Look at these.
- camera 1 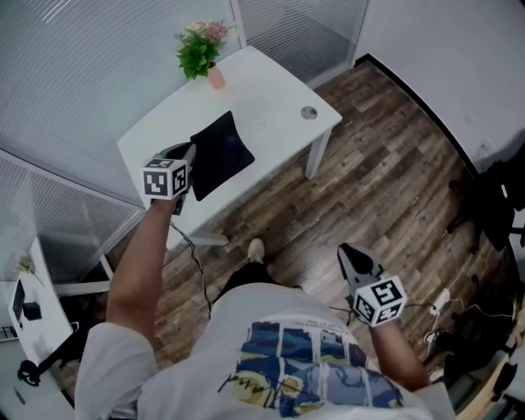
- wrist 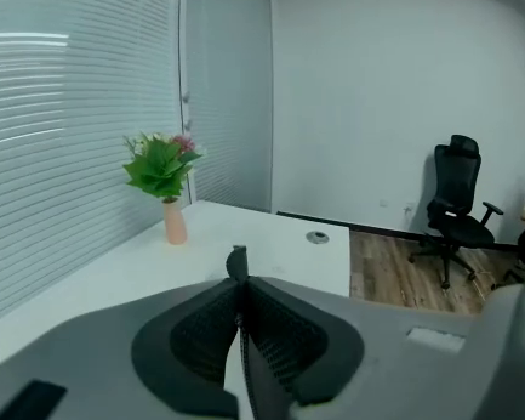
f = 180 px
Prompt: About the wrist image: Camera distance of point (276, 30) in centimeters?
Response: roughly 125 centimeters

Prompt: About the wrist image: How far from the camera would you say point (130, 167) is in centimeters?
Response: roughly 34 centimeters

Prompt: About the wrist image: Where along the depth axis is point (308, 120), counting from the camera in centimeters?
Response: roughly 158 centimeters

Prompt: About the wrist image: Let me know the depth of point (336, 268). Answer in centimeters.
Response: roughly 43 centimeters

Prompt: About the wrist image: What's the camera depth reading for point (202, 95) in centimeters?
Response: roughly 68 centimeters

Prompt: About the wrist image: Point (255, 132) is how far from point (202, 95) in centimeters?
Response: roughly 62 centimeters

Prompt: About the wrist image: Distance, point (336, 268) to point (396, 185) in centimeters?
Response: roughly 169 centimeters

